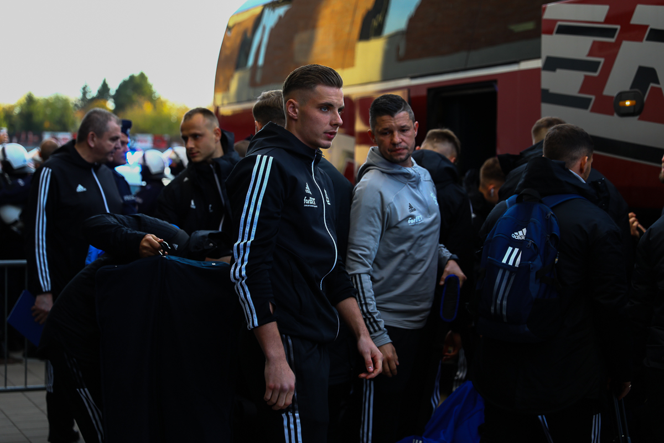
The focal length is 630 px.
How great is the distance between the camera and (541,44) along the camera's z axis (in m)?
5.11

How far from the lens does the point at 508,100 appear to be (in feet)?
18.0

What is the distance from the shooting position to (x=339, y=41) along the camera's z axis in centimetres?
757

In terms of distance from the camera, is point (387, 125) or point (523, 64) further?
point (523, 64)

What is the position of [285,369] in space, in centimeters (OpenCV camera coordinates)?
(-16, 51, 217)

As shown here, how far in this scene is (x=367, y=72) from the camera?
7066 mm

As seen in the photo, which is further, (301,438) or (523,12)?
(523,12)

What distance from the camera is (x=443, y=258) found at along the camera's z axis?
3.61 meters

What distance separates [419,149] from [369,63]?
294cm

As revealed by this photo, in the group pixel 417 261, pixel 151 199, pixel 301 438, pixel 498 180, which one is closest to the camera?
pixel 301 438

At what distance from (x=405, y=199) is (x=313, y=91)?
109 centimetres

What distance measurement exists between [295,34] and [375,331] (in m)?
6.22

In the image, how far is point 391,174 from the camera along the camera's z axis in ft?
11.1

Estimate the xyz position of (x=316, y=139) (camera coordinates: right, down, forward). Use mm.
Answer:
(-61, -315, 2451)

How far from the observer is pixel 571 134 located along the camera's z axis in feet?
10.4

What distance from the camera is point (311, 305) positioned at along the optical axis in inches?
92.6

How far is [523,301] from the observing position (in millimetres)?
2859

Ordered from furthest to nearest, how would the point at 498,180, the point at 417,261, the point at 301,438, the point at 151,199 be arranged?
1. the point at 151,199
2. the point at 498,180
3. the point at 417,261
4. the point at 301,438

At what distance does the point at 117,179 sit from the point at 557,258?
3.51 meters

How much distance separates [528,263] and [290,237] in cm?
117

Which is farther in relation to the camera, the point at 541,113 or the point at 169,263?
the point at 541,113

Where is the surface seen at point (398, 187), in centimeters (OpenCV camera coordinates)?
(35, -18, 335)

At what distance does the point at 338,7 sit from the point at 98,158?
165 inches
